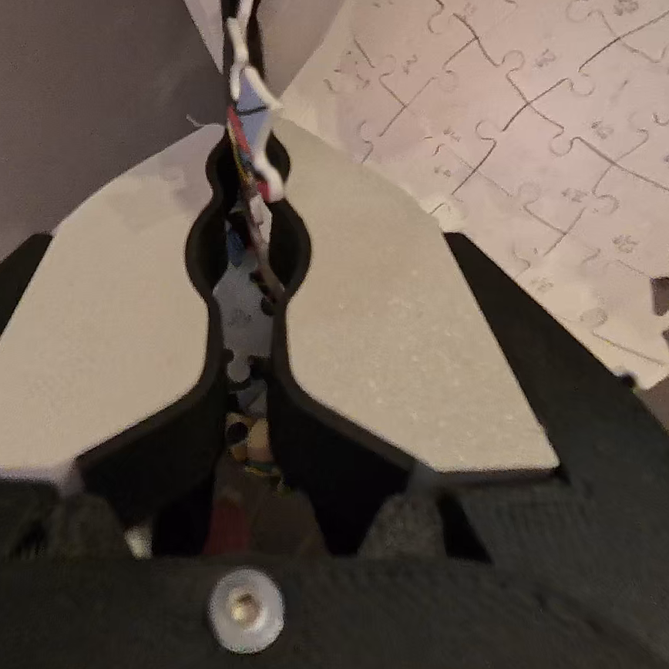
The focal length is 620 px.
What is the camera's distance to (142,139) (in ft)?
0.481

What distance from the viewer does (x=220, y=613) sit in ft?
0.185

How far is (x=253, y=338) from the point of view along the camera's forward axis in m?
0.164

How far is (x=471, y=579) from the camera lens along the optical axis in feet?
0.194

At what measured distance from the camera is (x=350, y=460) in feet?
0.239

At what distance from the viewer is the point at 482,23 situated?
0.481ft

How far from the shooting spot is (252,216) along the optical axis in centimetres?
11.1

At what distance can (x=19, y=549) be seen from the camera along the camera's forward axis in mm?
61

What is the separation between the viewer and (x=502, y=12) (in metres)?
0.145
